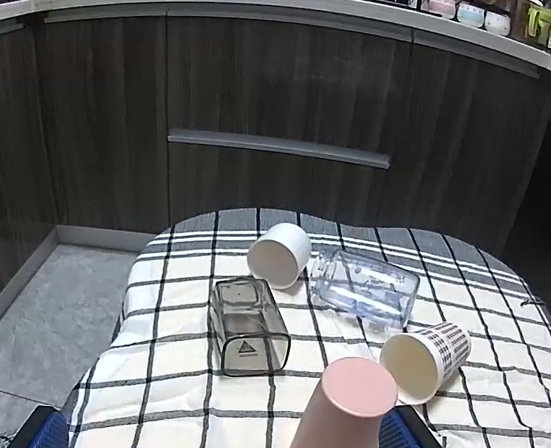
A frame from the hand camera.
From the viewpoint of this photo, the spot at pixel (x=40, y=270) is 127 cm away.
The spot at pixel (x=477, y=231) lies at roughly 123 cm from the camera.
Subtracting the depth of the spot at pixel (x=143, y=284) from that of the spot at pixel (x=529, y=8) gives 52 cm.
From the viewpoint of this photo, the spot at pixel (x=207, y=205) is 127 cm away.
The image puts the spot at pixel (x=0, y=90) at a depth of 93 cm.
Measured from the camera, the spot at pixel (x=61, y=378) is 94 cm away.
